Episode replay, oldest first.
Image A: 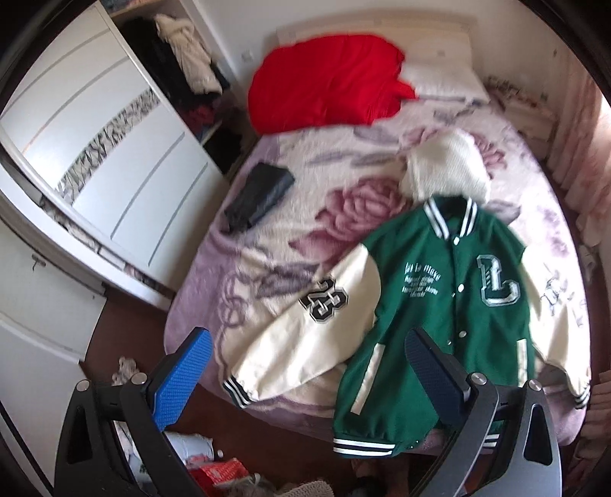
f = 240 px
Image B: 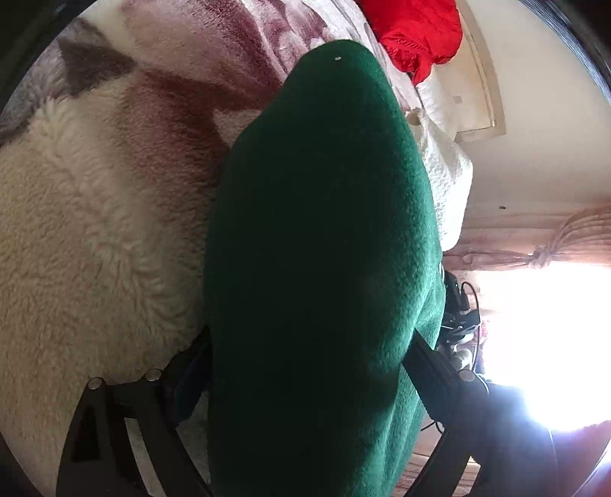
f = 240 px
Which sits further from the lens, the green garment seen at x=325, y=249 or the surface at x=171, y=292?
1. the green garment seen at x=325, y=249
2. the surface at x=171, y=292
2. the surface at x=171, y=292
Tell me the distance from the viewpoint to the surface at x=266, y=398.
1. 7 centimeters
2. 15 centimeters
1. 7 centimeters
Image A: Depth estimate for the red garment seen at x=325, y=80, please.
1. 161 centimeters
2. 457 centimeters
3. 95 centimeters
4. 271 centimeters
3. 95 centimeters
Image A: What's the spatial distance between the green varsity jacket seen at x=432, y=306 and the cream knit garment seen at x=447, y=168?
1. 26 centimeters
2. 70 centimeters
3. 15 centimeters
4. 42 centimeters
4. 42 centimeters
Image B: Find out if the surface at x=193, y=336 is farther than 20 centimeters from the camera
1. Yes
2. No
2. No
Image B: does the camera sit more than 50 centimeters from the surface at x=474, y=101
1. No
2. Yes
2. Yes
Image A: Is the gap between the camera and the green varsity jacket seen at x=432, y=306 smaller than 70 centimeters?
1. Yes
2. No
1. Yes
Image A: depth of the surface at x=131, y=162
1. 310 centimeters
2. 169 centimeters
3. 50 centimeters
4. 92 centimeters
4. 92 centimeters
